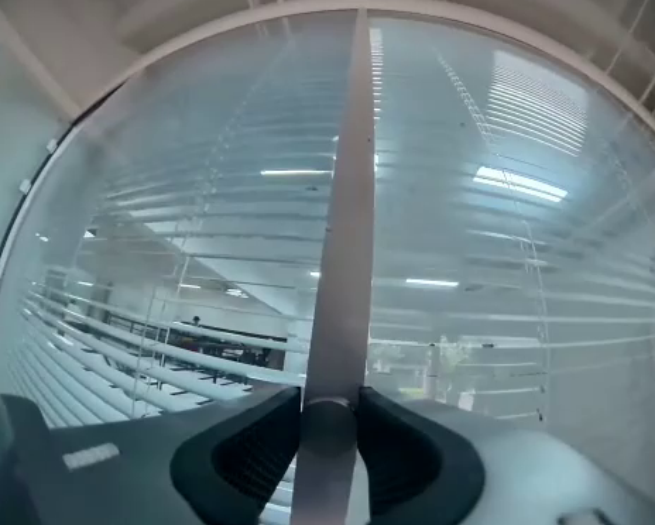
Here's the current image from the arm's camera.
[INFO] the round knob at (331, 435) depth estimate (centimeters): 7.6
[INFO] range point (273, 480) to the round knob at (331, 435) (centimeters): 3.2
[INFO] est. distance point (336, 247) to point (336, 433) (centimeters): 8.9
[INFO] dist point (322, 453) to point (267, 417) (centimeters): 4.2
[INFO] estimated depth of point (321, 457) (centimeters): 7.2
